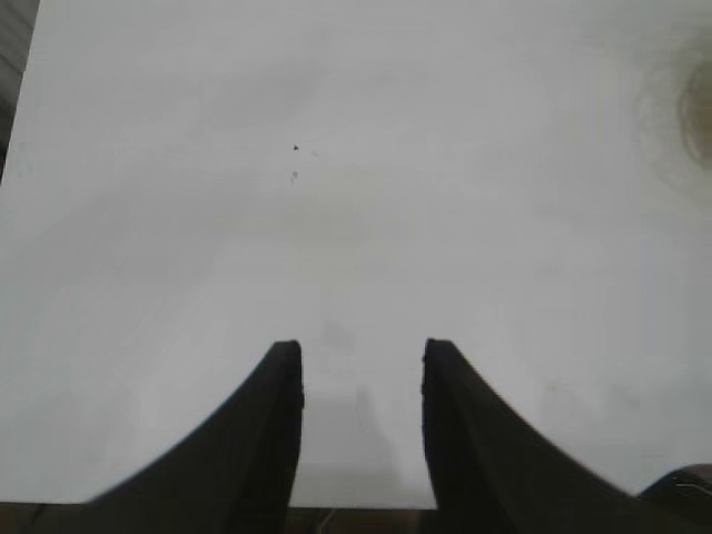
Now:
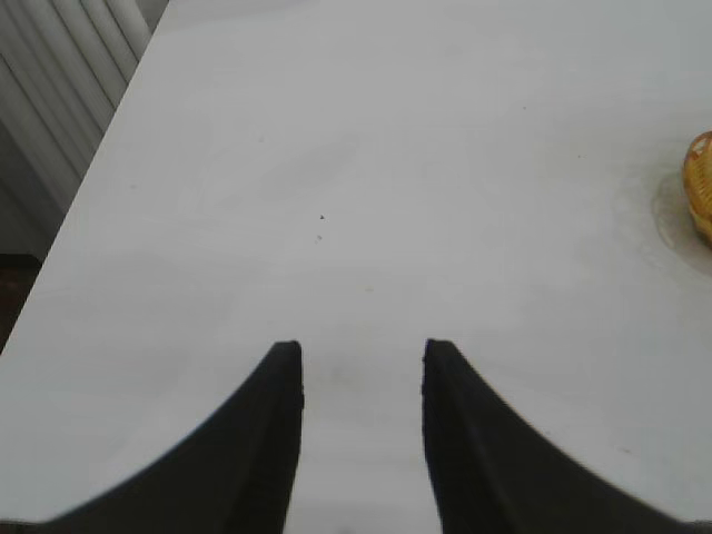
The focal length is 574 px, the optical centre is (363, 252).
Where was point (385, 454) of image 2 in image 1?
[363, 377]
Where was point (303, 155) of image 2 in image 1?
[240, 33]
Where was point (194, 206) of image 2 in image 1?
[120, 110]
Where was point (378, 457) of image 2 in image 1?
[356, 381]
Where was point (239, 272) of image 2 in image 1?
[185, 188]
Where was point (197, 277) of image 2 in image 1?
[138, 198]
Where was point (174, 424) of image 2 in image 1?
[138, 365]
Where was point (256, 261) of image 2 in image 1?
[202, 174]
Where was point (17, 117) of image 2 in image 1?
out of view
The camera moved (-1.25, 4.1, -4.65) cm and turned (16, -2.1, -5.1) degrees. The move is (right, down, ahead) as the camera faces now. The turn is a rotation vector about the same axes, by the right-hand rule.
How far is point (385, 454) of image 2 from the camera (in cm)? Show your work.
In image 1: (363, 377)
Lens distortion: small
Without the rotation = (363, 377) rotated by (-16, 2.1, 5.1) degrees = (365, 561)
Parallax in y = 561 - 454 = 107 px
Pixels from centre = 561 - 252 = 309 px
Depth = (focal length * move down - pixels from centre * move ahead) / parallax = (574 * 4.1 - 309 * (-4.65)) / 107 = (2353.4 - (-1436.85)) / 107 = 3790.25 / 107 = 35.4 cm
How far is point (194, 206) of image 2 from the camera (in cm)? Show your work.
In image 1: (120, 110)
Lens distortion: small
Without the rotation = (120, 110) rotated by (-16, 2.1, 5.1) degrees = (158, 255)
Parallax in y = 255 - 206 = 49 px
Pixels from centre = 255 - 252 = 3 px
Depth = (focal length * move down - pixels from centre * move ahead) / parallax = (574 * 4.1 - 3 * (-4.65)) / 49 = (2353.4 - (-13.95)) / 49 = 2367.35 / 49 = 48.3 cm
